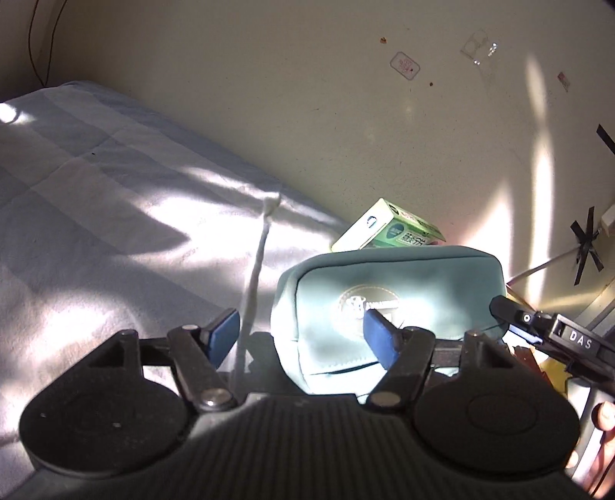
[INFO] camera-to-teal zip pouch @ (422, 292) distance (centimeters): 18.4
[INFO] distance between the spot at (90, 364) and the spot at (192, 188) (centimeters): 21.2
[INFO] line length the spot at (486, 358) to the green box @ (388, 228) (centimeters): 19.5
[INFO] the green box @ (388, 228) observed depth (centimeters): 26.0
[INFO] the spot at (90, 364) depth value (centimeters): 6.2
